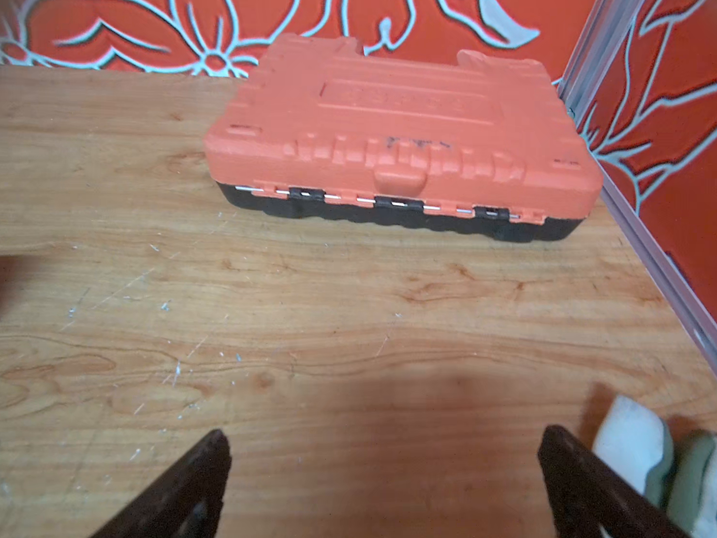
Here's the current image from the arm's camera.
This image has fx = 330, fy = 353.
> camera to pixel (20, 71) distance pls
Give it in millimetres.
roughly 393mm
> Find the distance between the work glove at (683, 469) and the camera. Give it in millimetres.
roughly 138mm
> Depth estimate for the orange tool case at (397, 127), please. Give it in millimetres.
roughly 230mm
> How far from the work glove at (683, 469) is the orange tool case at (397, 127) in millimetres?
roughly 235mm
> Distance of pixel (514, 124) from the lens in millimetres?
roughly 233mm
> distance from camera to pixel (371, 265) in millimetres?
roughly 228mm
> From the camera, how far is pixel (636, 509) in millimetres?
roughly 61mm
